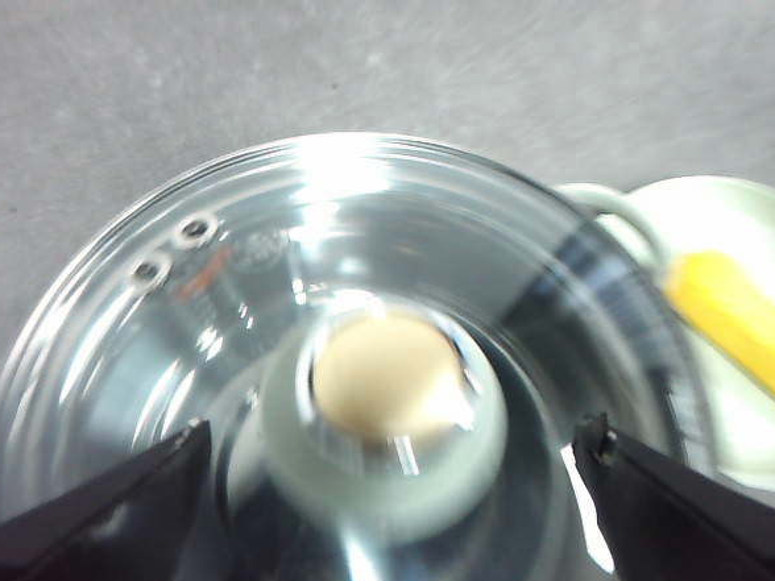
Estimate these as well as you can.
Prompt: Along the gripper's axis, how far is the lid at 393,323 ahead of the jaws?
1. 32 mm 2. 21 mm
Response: 1

